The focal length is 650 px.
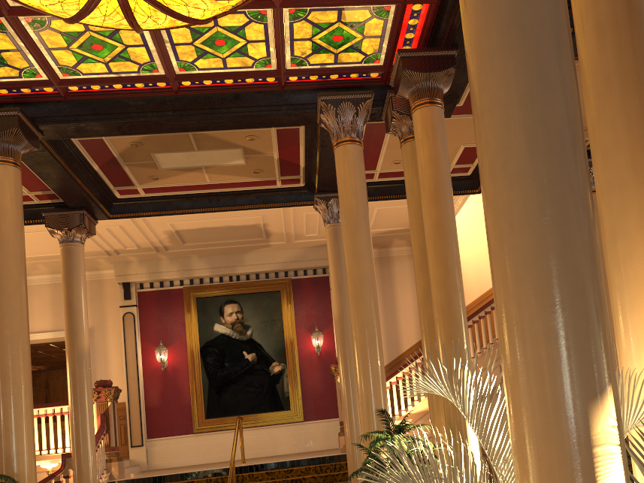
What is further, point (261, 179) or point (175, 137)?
point (261, 179)

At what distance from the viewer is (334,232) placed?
440 inches

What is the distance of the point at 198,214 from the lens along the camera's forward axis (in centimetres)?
1291

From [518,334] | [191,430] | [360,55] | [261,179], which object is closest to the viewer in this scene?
[518,334]

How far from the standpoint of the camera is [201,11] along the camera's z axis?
21.2ft

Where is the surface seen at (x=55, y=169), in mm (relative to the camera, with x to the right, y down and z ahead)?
(-3605, -919, 9576)

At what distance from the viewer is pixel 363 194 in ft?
26.3

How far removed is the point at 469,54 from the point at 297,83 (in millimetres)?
6333

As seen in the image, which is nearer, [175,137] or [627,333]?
[627,333]

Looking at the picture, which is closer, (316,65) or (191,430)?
(316,65)

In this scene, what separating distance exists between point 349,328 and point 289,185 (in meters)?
2.71

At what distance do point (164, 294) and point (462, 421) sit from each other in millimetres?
10692

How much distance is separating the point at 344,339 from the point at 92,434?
4.22 meters

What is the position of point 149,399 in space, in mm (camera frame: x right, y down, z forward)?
(-3948, 3644, 15088)

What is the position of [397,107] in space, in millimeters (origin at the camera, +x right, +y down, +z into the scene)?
(892, -1570, 8162)

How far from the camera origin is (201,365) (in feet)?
50.3

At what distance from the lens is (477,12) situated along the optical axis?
227 centimetres

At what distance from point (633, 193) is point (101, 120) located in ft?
22.6

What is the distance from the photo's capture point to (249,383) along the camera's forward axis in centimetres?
1522

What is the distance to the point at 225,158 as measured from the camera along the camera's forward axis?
10.4m

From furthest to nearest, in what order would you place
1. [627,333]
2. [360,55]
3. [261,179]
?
[261,179], [360,55], [627,333]

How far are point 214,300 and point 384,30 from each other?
951 cm

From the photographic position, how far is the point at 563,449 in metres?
1.79
